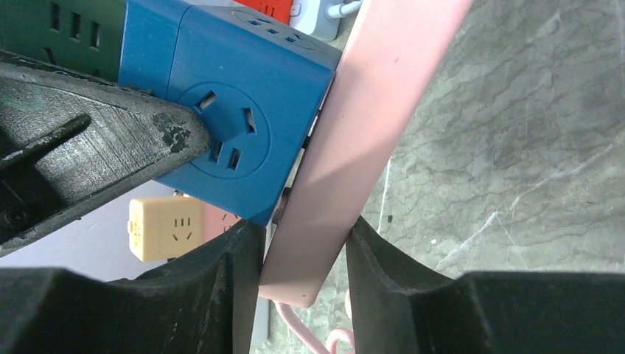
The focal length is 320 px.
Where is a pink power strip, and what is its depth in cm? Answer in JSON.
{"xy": [404, 29], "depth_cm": 8.8}
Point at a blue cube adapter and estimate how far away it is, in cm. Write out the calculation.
Pixel: (220, 60)
Edges: (121, 59), (305, 138)
Apparent size = √((305 − 121)² + (138 − 59)²) = 200 px
Real size ≈ 5.9 cm
Distance = focal length × real size ÷ apparent size = 320 × 5.9 ÷ 200 = 9.4 cm
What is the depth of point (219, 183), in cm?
10.6
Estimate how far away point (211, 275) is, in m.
0.075
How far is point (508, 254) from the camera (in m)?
0.176
